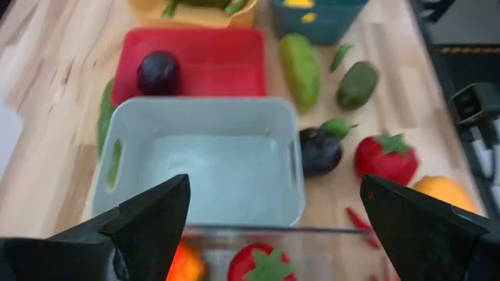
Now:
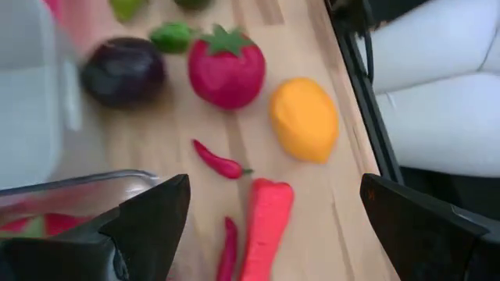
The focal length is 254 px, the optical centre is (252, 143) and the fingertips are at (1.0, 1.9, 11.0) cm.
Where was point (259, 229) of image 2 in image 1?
out of view
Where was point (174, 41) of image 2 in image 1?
[339, 133]
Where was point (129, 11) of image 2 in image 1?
[308, 107]
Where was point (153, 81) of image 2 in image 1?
[335, 162]
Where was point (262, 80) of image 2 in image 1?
[413, 174]
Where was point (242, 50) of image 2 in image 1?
[406, 152]
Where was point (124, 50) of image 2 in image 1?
[323, 139]
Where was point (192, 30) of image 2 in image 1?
[350, 125]
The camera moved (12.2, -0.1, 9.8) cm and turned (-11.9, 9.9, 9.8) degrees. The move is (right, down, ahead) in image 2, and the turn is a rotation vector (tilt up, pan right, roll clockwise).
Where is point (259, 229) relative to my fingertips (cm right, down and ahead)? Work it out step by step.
Same point in image 1: out of view, so can't triangulate
Depth by eye ≈ 19.8 cm
Right of the camera = (x - centre x) · depth / focal length = (259 - 252) · 19.8 / 254 = 0.5 cm
Down from the camera = (y - centre y) · depth / focal length = (229 - 143) · 19.8 / 254 = 6.7 cm
From the fingertips = (right, down, depth) - fingertips = (0.5, 6.7, 19.8) - (1.0, 1.9, 11.0) = (-0.5, 4.8, 8.8) cm
Between the fingers? no
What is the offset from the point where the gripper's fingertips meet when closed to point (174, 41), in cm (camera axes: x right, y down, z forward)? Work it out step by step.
Same point in image 1: (339, 133)
Lens distortion: small
Corrected for the turn = (339, 133) rotated by (11.9, -9.9, -9.8) degrees = (287, 70)
Parallax in x = 287 - 174 = 113 px
Pixels from centre = 287 - 252 = 35 px
Depth = (focal length · move right - pixels from centre · move ahead) / parallax = (254 · 12.2 - 35 · 9.8) / 113 = (3098.8 - 343) / 113 = 2755.8 / 113 = 24.4 cm
Right of the camera = (x - centre x) · depth / focal length = (174 - 252) · 24.4 / 254 = -7.5 cm
Down from the camera = (y - centre y) · depth / focal length = (41 - 143) · 24.4 / 254 = -9.8 cm
From the fingertips = (right, down, depth) - fingertips = (-7.5, -9.8, 24.4) - (1.0, 1.9, 11.0) = (-8.5, -11.7, 13.4) cm
Between the fingers? no
